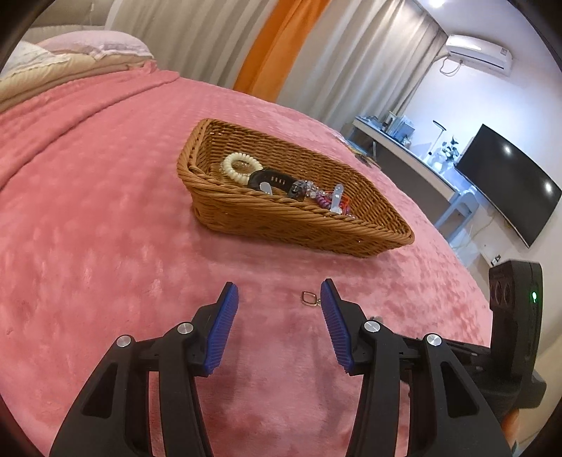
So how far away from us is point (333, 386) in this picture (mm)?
I'd estimate 124 mm.
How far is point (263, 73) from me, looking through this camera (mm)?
Approximately 1472 mm.
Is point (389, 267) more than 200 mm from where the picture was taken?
Yes
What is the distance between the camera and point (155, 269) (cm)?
Somewhere near 13.8 cm.
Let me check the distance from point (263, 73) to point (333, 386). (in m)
Straight line: 1.997 m.
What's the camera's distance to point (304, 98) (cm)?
Its depth is about 175.1 cm.
